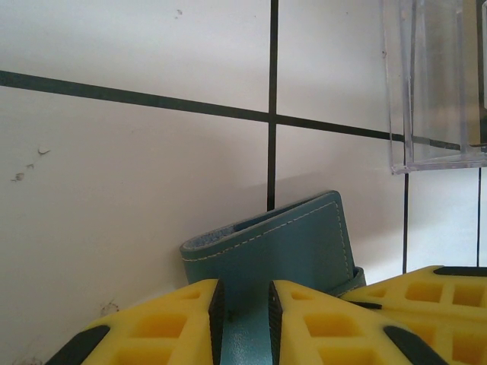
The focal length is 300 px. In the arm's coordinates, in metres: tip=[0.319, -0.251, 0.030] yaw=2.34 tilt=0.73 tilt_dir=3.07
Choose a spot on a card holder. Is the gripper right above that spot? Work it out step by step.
Card holder: at (281, 243)
Spot straight below the gripper: (236, 288)
Error right in the image ≈ 0.019 m
Error up in the image ≈ 0.014 m
Image right, in the arm's axes = (cos(yaw), sin(yaw)) = (cos(2.34), sin(2.34)) = (-0.696, 0.718)
Image up, in the arm's axes = (-sin(yaw), cos(yaw)) = (-0.718, -0.696)
Move = error right * image right + error up * image up = 0.019 * (-0.696, 0.718) + 0.014 * (-0.718, -0.696) = (-0.023, 0.004) m
New position = tip + move = (0.319, -0.251) + (-0.023, 0.004) = (0.296, -0.247) m
Distance to move = sqrt((-0.023)^2 + 0.004^2) = 0.023 m
Lined up (within 0.02 m)? 0.023 >= 0.02, so no
